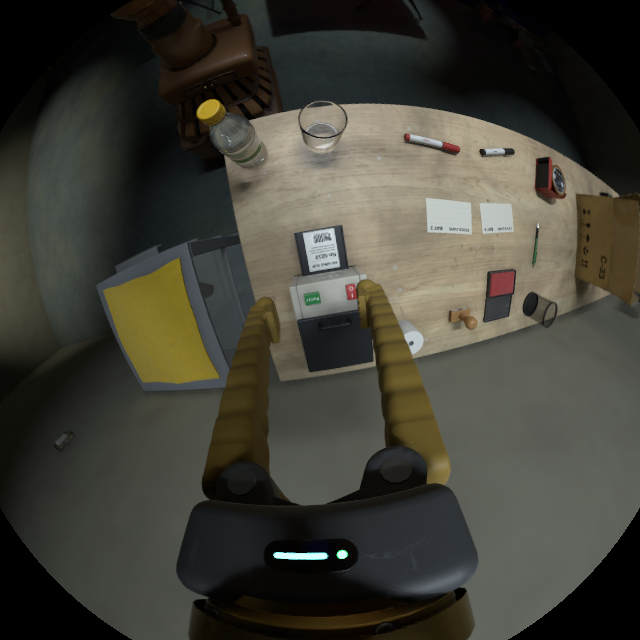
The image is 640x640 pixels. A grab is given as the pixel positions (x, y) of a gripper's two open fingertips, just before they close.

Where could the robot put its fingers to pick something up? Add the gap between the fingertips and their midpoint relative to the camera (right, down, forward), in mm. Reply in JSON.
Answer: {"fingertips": [[459, 332], [475, 308]], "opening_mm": 69, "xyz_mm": [351, 1, 453]}

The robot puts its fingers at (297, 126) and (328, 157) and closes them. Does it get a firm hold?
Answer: Yes

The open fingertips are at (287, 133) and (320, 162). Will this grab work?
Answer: No

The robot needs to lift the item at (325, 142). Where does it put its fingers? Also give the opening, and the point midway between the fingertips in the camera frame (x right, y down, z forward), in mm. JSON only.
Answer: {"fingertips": [[296, 141], [343, 146]], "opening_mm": 82, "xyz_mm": [0, -299, 296]}

